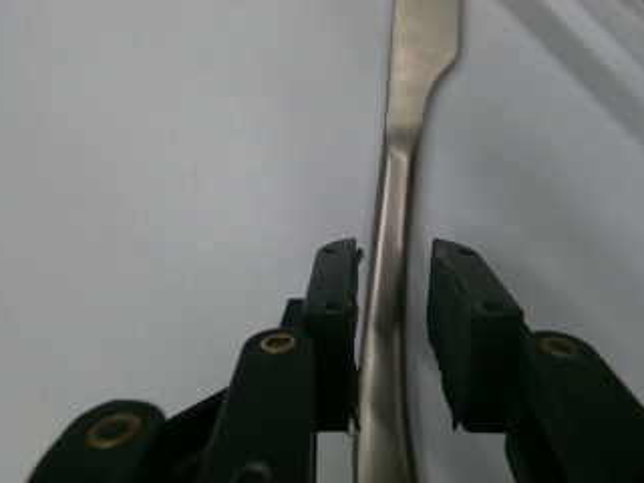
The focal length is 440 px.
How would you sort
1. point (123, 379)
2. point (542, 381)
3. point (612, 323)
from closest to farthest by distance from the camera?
point (542, 381)
point (612, 323)
point (123, 379)

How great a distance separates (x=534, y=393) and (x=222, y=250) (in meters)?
0.10

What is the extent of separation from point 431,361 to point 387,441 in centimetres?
2.7

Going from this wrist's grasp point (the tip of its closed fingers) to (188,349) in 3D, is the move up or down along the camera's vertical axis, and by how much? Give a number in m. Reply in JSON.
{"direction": "down", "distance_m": 0.024}

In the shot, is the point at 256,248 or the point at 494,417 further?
the point at 256,248

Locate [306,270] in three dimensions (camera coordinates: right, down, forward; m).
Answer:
(-0.004, 0.009, 0.129)

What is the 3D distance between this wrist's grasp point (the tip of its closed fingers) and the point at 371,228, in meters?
0.02

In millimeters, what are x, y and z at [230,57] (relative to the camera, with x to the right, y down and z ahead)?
(-28, -57, 136)

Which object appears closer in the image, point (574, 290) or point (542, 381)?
point (542, 381)

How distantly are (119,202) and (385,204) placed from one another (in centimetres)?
8.2

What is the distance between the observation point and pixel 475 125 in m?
0.12

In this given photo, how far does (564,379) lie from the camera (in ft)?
0.20

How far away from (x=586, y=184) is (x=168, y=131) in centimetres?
12.4

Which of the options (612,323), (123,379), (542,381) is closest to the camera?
(542,381)

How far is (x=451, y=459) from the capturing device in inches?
4.71

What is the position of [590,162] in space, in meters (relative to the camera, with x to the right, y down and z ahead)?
(0.076, -0.022, 0.118)

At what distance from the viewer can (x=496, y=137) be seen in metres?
0.12

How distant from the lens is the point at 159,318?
13.5 cm

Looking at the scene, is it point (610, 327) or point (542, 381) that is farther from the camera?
point (610, 327)

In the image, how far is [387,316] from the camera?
109 millimetres

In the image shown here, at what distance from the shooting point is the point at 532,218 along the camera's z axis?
120 mm

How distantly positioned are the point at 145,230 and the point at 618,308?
139 mm

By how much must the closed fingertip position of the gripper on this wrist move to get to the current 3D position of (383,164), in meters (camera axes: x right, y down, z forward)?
(0.002, -0.031, 0.015)

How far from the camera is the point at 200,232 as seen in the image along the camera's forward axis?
134 mm

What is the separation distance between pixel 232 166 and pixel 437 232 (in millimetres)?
64

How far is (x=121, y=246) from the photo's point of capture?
0.14 m

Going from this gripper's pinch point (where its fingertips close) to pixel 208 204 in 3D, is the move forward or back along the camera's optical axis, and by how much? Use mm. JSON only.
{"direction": "forward", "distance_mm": 23}
